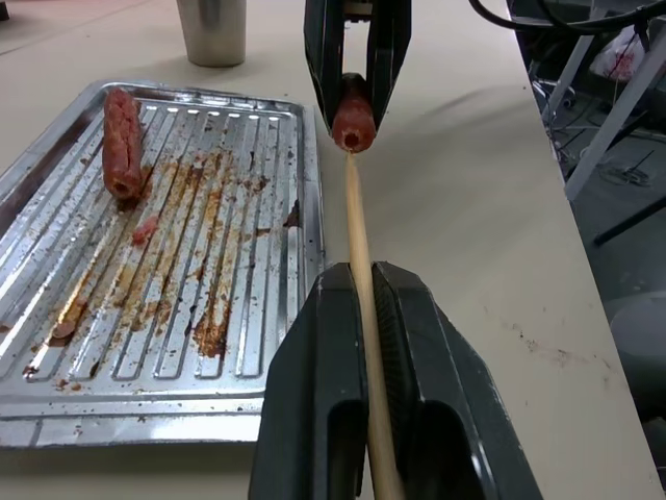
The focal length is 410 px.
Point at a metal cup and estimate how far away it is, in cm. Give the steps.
Pixel: (213, 23)
Edge pixels: (183, 33), (245, 33)
Size in pixels = 245 - 183 = 62 px
Real size ~ 5.0 cm
Depth = focal length * real size / size in pixels = 410 * 5.0 / 62 = 33.1 cm
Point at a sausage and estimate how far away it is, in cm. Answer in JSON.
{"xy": [121, 155], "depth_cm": 20.0}
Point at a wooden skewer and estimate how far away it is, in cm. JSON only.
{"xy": [378, 438], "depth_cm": 6.8}
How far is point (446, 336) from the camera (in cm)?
6.9
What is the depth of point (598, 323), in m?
0.173
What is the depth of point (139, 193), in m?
0.206
